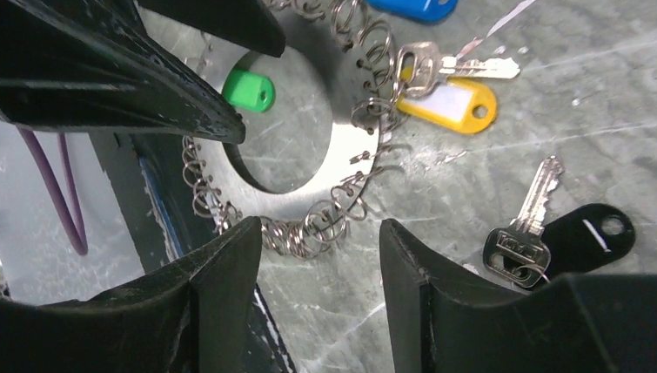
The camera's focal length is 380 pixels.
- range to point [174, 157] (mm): 288
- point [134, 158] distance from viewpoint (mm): 314
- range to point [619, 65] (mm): 131
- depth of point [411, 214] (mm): 184
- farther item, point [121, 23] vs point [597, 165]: point [597, 165]
